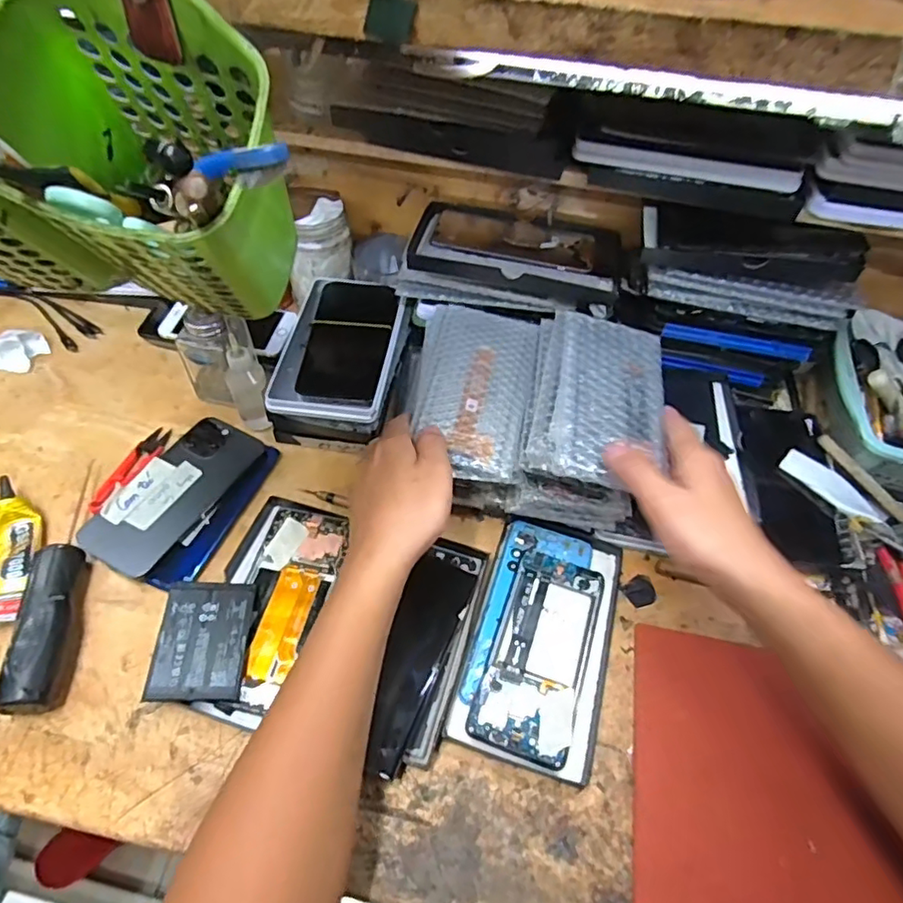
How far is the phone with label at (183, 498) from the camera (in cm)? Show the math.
Endpoints: (236, 428), (103, 564)
Actual size ≈ 17.0 cm
Size in pixels = √((236 - 103)² + (564 - 428)²) = 190 px
Focal length ≈ 580 px
Depth = focal length × actual size / size in pixels = 580 × 17.0 / 190 = 51.9 cm
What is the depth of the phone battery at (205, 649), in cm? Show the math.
Endpoints: (196, 582), (196, 701)
Actual size ≈ 9.0 cm
Size in pixels = 701 - 582 = 119 px
Depth = focal length × actual size / size in pixels = 580 × 9.0 / 119 = 43.9 cm
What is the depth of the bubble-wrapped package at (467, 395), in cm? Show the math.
Endpoints: (484, 312), (459, 480)
Actual size ≈ 14.6 cm
Size in pixels = √((484 - 459)² + (480 - 312)²) = 170 px
Depth = focal length × actual size / size in pixels = 580 × 14.6 / 170 = 49.8 cm
